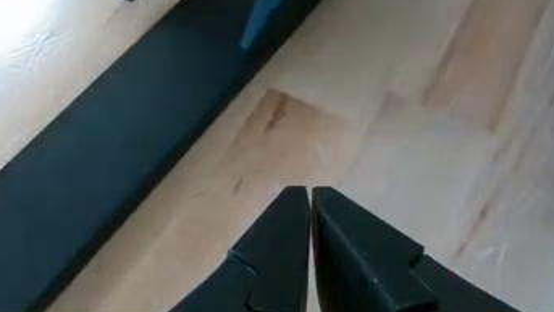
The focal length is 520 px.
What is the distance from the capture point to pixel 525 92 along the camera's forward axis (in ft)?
0.70

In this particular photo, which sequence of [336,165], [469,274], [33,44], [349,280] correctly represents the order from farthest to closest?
1. [33,44]
2. [336,165]
3. [469,274]
4. [349,280]

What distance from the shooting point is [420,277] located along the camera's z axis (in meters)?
0.07

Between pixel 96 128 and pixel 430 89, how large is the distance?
5.51 inches

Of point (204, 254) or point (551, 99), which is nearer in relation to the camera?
point (204, 254)

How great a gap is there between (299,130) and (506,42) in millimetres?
99

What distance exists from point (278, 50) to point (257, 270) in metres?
0.17

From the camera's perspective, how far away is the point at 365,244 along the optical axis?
78 millimetres

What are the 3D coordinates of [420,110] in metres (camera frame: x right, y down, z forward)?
(0.058, -0.019, 0.213)

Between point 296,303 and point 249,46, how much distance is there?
16.9 centimetres

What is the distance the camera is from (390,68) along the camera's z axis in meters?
0.22

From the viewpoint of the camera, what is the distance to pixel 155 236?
19.4cm

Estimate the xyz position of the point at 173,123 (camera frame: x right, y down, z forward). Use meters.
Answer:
(-0.043, -0.014, 0.215)

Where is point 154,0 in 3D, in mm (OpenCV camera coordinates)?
(-61, -76, 251)

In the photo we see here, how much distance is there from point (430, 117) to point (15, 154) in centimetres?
17.1

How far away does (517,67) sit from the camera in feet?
0.72

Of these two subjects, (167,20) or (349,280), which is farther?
(167,20)

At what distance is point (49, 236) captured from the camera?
192mm

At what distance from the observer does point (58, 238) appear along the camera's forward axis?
0.19 m

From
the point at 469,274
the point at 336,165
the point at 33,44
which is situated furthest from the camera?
the point at 33,44

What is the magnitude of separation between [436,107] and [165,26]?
5.01 inches

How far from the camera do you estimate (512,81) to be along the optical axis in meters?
0.22

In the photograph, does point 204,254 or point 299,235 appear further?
point 204,254
